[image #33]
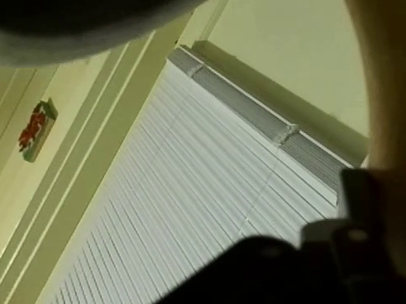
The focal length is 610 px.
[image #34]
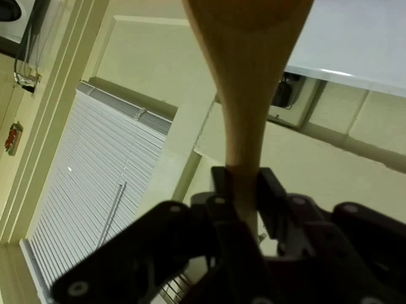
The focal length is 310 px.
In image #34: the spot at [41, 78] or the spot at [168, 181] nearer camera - The spot at [168, 181].
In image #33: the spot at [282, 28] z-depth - 1.10 meters.
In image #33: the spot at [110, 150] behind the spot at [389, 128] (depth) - 1.33 meters.
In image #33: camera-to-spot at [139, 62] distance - 1.41 meters.
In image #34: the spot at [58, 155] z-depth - 1.29 meters.
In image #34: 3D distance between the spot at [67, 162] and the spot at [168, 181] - 0.77 meters.
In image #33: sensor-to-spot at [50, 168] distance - 1.45 meters.
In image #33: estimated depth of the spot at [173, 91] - 1.30 meters.
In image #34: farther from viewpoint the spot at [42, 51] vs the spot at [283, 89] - The spot at [42, 51].
